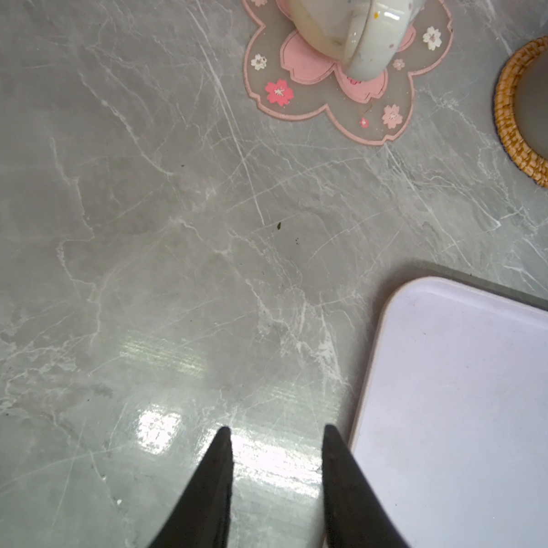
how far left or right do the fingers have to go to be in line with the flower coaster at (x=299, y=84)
Best guess: 1.8 cm to the right.
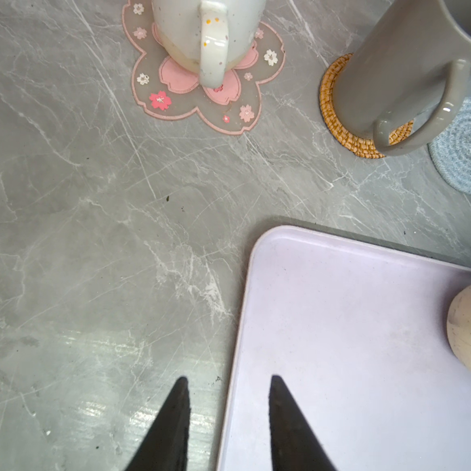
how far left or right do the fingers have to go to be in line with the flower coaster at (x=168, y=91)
Best guess: 5.2 cm to the left.
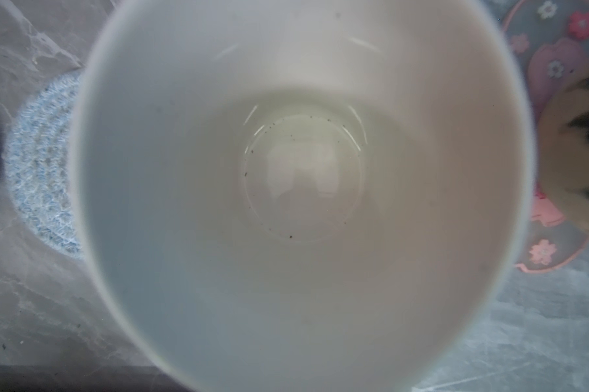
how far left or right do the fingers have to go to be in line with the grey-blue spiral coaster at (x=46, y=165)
Best guess: 15.1 cm to the left.
